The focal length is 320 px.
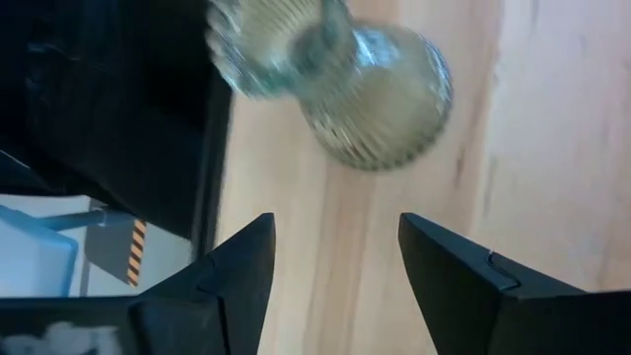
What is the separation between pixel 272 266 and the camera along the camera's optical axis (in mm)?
100

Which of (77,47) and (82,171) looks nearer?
(77,47)

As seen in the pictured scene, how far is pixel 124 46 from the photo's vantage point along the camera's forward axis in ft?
1.593

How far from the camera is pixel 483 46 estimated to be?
13.5 cm

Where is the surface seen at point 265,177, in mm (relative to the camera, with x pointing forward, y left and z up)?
(187, 28, -1)

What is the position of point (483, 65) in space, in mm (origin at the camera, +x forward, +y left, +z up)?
(135, -72, 47)

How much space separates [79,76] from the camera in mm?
486

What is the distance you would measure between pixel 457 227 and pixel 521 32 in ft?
0.277

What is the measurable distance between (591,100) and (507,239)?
6.1cm

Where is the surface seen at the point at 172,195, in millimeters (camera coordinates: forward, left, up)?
(491, 218, -31)

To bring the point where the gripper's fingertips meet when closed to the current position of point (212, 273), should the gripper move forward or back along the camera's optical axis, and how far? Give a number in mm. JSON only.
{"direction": "back", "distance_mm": 43}

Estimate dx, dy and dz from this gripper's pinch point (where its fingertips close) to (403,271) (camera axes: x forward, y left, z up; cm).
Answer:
(4.1, -3.1, -2.6)

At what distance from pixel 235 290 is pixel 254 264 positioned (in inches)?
0.56

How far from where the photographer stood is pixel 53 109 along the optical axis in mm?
501

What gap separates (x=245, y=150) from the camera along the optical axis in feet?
0.636

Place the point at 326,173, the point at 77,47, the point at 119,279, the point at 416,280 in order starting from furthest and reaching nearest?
the point at 119,279
the point at 77,47
the point at 326,173
the point at 416,280

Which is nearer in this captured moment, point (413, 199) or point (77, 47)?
point (413, 199)

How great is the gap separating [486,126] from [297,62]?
0.307ft

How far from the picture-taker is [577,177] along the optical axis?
12.0cm

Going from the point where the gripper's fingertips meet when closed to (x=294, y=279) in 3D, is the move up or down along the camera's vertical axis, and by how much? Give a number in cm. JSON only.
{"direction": "down", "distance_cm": 3.9}

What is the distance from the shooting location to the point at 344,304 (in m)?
0.164

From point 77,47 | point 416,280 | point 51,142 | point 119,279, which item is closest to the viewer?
point 416,280

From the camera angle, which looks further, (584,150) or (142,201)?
(142,201)

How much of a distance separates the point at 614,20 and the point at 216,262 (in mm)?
158

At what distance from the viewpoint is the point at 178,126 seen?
47.7cm

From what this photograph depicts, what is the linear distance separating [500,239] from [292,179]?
10.4 cm

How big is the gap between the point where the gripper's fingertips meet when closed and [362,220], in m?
0.052
